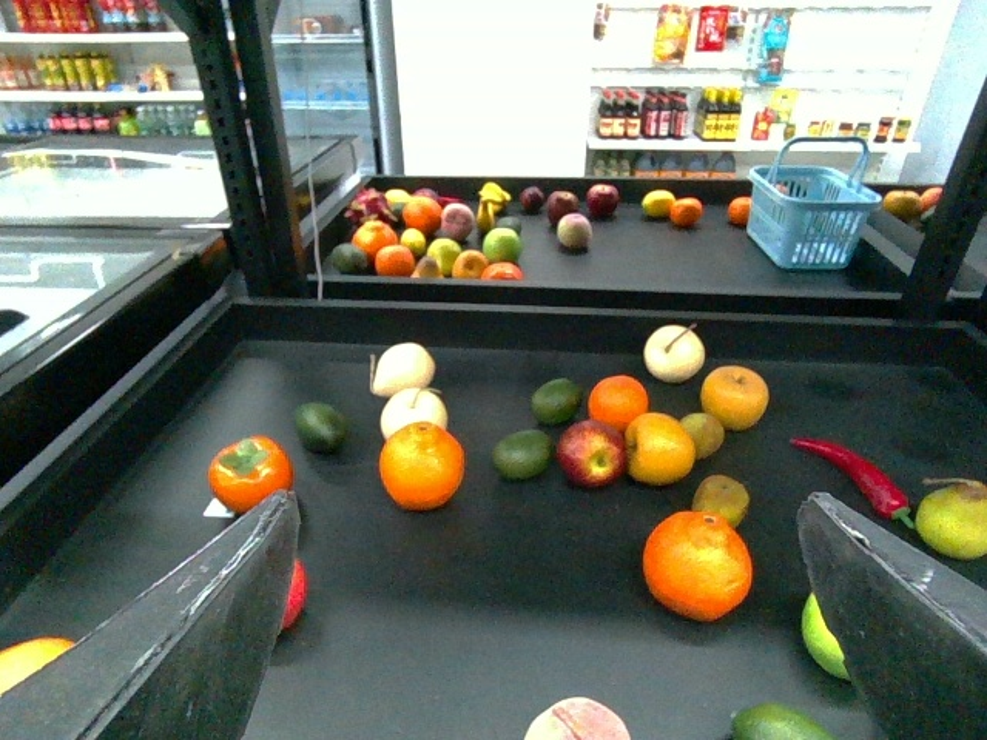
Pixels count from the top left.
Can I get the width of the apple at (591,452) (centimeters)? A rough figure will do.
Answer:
8 centimeters
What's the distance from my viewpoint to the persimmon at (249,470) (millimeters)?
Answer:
678 millimeters
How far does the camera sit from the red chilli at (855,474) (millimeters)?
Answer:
733 millimeters
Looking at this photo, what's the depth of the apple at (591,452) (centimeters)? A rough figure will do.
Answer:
71 centimeters
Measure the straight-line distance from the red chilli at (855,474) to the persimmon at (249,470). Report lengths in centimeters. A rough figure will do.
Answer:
71 centimeters
